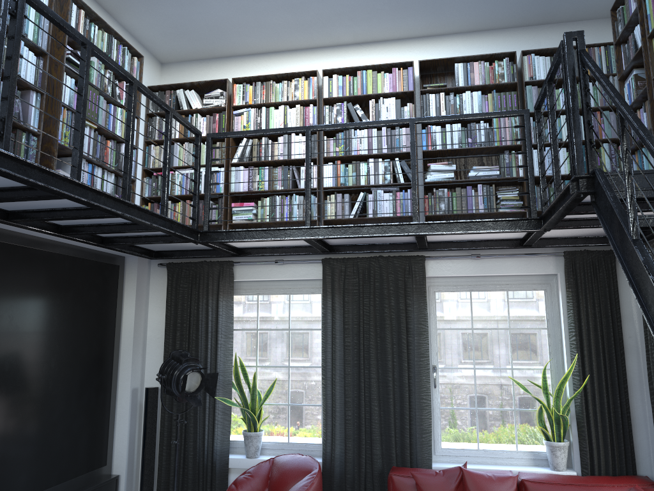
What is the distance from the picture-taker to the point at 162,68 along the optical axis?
6.03 m

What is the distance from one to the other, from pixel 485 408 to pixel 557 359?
751 millimetres

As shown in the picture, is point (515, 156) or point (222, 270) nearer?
point (515, 156)

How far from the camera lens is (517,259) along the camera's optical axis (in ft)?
16.3

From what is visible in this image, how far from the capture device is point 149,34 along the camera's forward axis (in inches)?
214

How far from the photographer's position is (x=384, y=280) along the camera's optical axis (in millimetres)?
5034

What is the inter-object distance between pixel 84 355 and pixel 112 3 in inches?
119

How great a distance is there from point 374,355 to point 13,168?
3.29 m

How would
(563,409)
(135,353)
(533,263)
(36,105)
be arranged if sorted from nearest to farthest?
1. (36,105)
2. (563,409)
3. (533,263)
4. (135,353)

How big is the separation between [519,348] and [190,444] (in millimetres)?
3052

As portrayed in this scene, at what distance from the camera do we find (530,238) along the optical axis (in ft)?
14.7

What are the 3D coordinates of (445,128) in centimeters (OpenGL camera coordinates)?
(105, 83, -502)

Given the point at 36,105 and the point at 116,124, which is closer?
the point at 36,105

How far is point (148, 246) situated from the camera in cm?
529

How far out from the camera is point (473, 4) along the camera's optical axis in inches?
195

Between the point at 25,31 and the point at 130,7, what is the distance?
1505mm

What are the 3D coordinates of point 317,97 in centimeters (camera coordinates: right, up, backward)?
(-9, 117, -530)

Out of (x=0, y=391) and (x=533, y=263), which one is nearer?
(x=0, y=391)

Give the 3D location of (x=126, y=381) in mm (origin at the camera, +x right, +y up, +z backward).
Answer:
(-1847, -1457, -5204)

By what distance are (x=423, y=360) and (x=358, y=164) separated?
182cm

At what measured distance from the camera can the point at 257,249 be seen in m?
5.39

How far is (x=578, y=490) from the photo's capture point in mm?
4181

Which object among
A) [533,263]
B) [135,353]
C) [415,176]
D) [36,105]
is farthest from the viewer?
[135,353]
